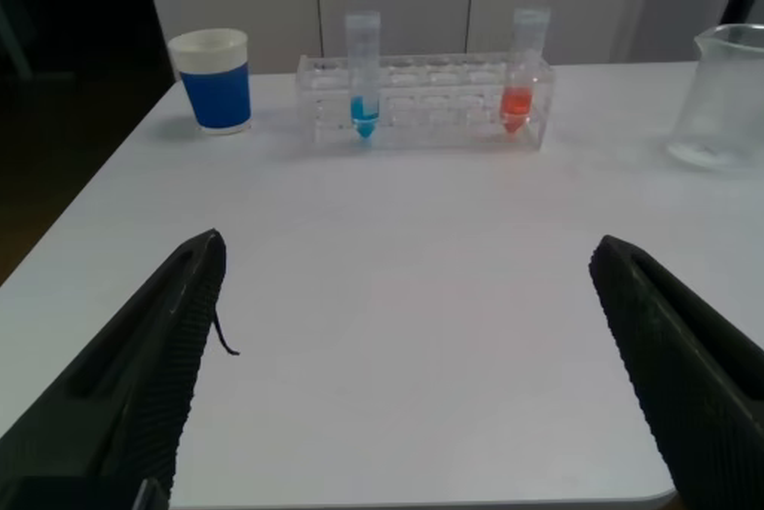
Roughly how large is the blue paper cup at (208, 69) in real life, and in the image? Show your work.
Physical span: about 10.7 cm
Edges: (207, 30), (212, 133)
Apparent span = sqrt((212 - 207)^2 + (133 - 30)^2) = 103 px
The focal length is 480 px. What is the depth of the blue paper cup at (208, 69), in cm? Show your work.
Distance = focal length * physical span / apparent span = 480 * 10.7 / 103 = 49.9 cm
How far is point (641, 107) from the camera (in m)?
0.55
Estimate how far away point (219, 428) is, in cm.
25.1
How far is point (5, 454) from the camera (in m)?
0.06
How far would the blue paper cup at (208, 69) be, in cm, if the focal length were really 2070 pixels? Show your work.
Distance = focal length * physical span / apparent span = 2070 * 10.7 / 103 = 215.0 cm
